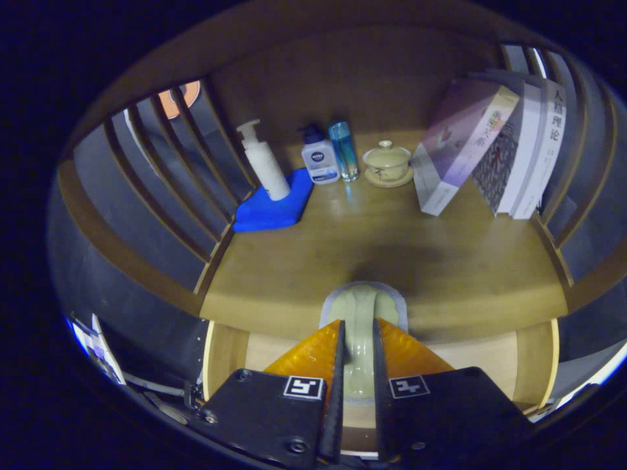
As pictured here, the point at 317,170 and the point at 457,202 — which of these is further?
the point at 317,170

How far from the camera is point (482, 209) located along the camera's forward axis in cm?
23.8

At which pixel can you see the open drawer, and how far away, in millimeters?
(481, 359), 177 millimeters

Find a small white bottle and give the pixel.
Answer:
(319, 156)

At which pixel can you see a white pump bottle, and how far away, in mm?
(264, 163), 338 mm

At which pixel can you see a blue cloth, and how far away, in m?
(274,205), 0.369 m

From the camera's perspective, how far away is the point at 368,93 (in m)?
0.256

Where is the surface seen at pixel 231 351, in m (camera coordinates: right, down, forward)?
(-0.159, 0.228, 0.293)

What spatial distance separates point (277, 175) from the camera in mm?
365

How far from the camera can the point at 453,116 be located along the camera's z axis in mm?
191

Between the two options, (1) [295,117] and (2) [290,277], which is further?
(1) [295,117]

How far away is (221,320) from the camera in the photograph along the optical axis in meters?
0.260

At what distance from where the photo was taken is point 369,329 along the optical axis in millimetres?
118

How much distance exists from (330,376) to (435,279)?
190mm

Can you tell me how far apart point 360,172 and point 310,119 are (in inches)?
6.12

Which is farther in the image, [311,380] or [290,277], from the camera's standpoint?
[290,277]

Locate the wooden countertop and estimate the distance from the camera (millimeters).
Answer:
(430, 262), 219 millimeters

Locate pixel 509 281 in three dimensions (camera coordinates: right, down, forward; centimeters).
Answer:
(22.2, 6.4, 15.7)

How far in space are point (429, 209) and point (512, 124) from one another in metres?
0.187

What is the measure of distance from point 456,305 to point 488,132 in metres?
0.226

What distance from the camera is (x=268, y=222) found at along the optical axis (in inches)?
13.78

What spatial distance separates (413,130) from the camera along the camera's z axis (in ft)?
0.962

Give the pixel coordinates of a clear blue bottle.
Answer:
(343, 149)
